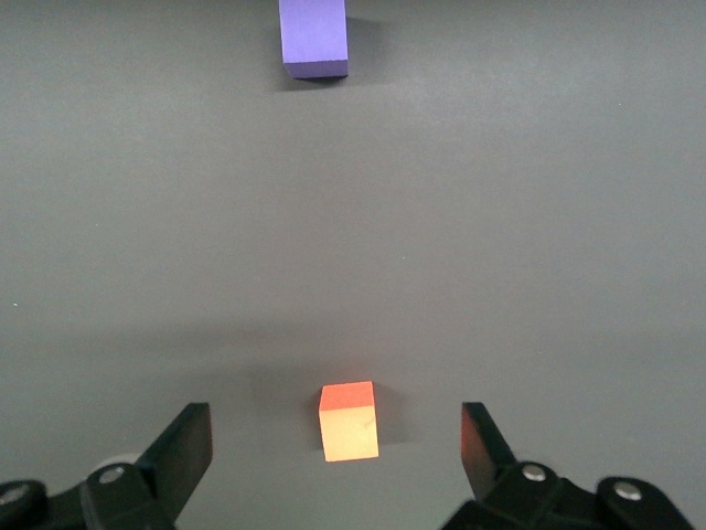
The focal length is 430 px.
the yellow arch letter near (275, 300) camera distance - can't see any yellow arch letter
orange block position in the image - (350, 422)
